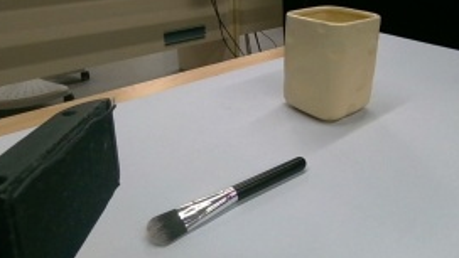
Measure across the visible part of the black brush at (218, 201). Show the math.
True size ≈ 13.7 cm
Edges: (148, 237), (302, 160)
Apparent size = √((302 − 148)² + (237 − 160)²) = 172 px
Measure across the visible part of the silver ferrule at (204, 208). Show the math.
True size ≈ 4.3 cm
Edges: (183, 219), (235, 193)
Apparent size = √((235 − 183)² + (219 − 193)²) = 58 px
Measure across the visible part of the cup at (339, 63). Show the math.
True size ≈ 9.6 cm
Edges: (285, 58), (374, 67)
Apparent size = √((374 − 285)² + (67 − 58)²) = 89 px
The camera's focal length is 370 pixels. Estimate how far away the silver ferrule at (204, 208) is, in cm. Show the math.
Depth = focal length × true size / apparent size = 370 × 4.3 / 58 = 27.4 cm
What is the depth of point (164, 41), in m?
1.60
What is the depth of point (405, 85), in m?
0.50
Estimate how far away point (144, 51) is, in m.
1.57
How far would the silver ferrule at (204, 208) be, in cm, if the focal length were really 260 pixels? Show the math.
Depth = focal length × true size / apparent size = 260 × 4.3 / 58 = 19.3 cm
